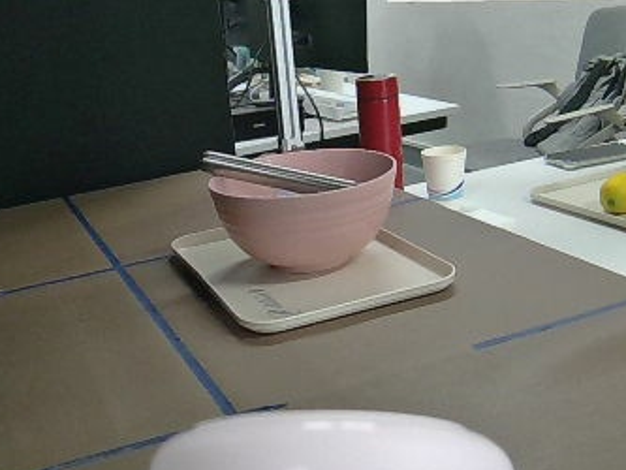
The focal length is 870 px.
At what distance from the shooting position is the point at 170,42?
4.460 feet

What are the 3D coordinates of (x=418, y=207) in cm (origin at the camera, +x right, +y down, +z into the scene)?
(12.9, -3.3, 109.0)

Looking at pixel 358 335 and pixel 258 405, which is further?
pixel 358 335

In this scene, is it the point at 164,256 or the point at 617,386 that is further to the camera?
the point at 164,256

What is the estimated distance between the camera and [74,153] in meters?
1.33

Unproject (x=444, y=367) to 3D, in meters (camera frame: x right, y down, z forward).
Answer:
(0.101, 0.103, 0.680)

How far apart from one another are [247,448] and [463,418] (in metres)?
0.51

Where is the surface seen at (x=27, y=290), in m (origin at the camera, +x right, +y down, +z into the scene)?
(-0.314, 0.061, 0.935)

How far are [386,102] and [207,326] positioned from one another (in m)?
0.63

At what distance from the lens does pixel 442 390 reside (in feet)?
2.12

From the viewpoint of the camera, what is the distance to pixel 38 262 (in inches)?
40.42

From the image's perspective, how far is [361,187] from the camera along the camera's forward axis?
84.1cm

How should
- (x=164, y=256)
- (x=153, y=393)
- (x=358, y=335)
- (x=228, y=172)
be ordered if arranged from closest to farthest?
(x=153, y=393) < (x=358, y=335) < (x=228, y=172) < (x=164, y=256)

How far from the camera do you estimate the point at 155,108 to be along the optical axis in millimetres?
1371

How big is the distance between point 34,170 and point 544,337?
870 millimetres

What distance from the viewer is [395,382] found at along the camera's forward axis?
0.67 meters

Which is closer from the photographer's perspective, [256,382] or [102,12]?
[256,382]

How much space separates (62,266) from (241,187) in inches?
9.75

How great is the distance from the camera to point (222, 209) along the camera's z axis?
34.57 inches

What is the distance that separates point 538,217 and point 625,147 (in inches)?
16.38

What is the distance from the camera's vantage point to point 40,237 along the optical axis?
113.2 centimetres

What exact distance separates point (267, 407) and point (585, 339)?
10.34 inches

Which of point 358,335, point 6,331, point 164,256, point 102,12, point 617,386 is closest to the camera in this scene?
point 617,386
